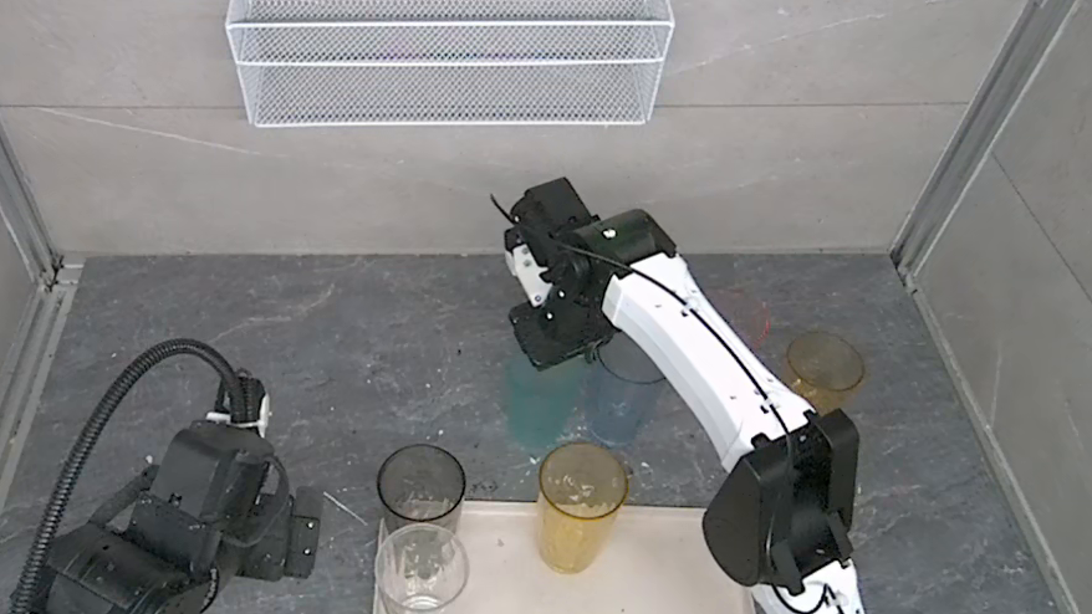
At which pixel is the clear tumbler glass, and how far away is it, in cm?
(423, 567), 87.0 cm
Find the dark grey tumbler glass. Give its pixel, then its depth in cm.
(417, 485), 85.8 cm
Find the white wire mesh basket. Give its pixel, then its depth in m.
(427, 61), 0.958 m
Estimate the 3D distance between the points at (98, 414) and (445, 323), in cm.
68.0
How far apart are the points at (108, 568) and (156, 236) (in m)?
0.815
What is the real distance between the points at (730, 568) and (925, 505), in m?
0.447
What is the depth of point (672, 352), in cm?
69.8
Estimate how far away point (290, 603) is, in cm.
92.3
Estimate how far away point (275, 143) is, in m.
1.135
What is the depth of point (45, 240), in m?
1.238
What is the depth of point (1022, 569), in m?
0.953
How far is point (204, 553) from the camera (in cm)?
56.8
